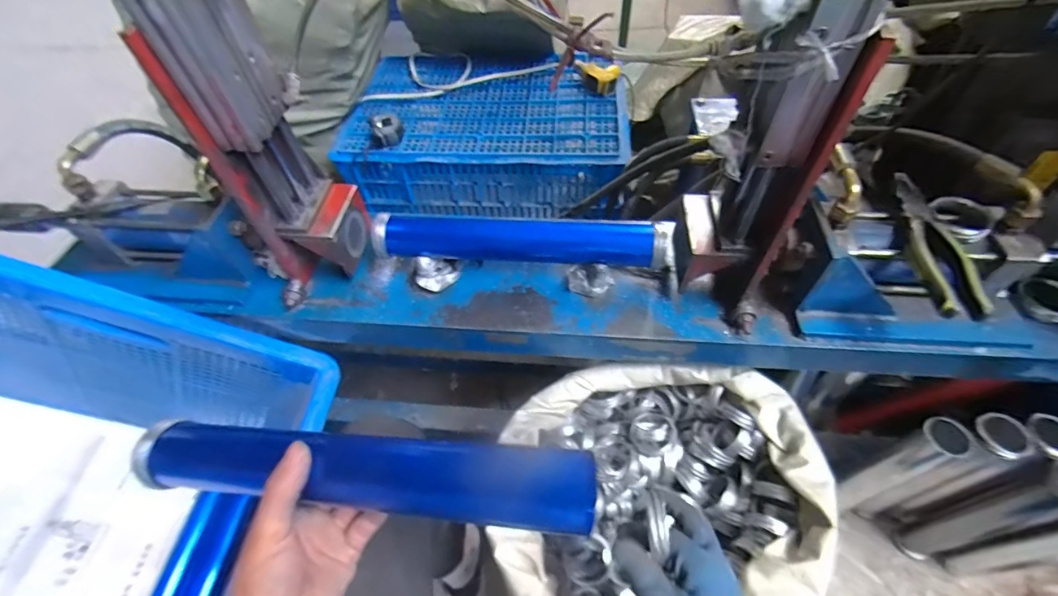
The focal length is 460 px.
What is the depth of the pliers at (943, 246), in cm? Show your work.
Edges: (894, 174), (981, 320)
True size parallel to the image plane ~ 17.9 cm
Apparent size = sqrt((981 - 894)**2 + (320 - 174)**2) = 170 px
Depth = focal length * true size / apparent size = 460 * 17.9 / 170 = 48.4 cm
